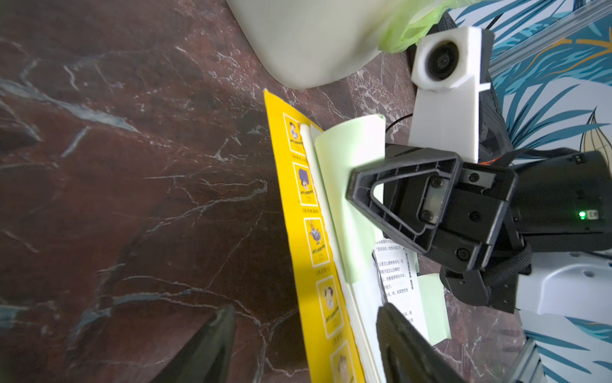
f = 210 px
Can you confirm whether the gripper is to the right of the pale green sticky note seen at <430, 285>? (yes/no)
no

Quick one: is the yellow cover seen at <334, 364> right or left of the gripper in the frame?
right

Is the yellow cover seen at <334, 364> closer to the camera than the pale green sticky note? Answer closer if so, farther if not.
closer

